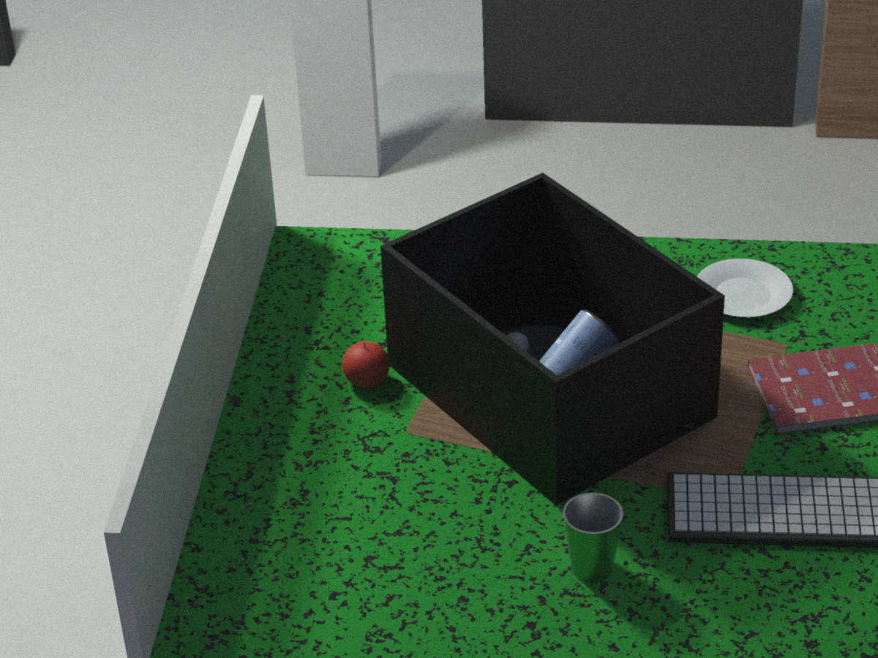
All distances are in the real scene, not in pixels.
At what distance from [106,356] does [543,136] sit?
49.25 inches

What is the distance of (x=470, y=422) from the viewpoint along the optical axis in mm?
2905

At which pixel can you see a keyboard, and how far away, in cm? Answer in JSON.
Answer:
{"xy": [773, 509], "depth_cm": 275.1}

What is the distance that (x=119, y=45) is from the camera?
5.315 meters

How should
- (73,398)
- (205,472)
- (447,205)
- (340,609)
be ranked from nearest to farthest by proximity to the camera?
(340,609) → (205,472) → (73,398) → (447,205)

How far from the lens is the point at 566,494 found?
279.6 centimetres

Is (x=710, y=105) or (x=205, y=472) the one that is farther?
(x=710, y=105)

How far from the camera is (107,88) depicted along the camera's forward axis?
5.142 m

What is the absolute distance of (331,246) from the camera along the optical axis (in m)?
3.304

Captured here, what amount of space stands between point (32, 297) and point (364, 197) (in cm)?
80.0

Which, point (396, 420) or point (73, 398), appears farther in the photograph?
point (73, 398)

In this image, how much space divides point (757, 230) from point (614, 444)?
1842 mm

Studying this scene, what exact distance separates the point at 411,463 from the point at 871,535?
64.4 centimetres

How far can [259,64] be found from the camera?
5211 mm

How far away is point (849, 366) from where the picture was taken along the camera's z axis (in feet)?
9.802

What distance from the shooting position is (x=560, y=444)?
2.731m

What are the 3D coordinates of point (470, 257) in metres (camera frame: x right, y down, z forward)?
(0.047, -0.107, 3.033)

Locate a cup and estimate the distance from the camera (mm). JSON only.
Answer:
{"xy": [593, 534], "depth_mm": 2606}

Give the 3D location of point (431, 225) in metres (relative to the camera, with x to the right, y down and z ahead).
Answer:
(-0.011, -0.151, 2.954)
